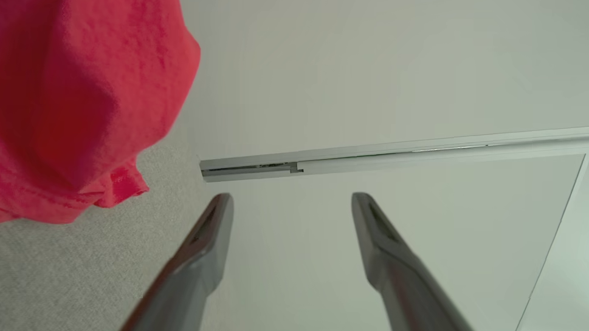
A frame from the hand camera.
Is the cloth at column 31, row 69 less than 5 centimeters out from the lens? nope
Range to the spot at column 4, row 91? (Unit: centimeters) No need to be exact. 11 centimeters
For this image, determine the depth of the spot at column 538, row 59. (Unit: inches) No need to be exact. 25 inches
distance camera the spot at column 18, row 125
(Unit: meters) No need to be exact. 0.12 meters
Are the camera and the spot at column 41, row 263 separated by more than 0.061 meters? yep
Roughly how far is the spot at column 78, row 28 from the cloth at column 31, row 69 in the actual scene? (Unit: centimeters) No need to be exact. 3 centimeters
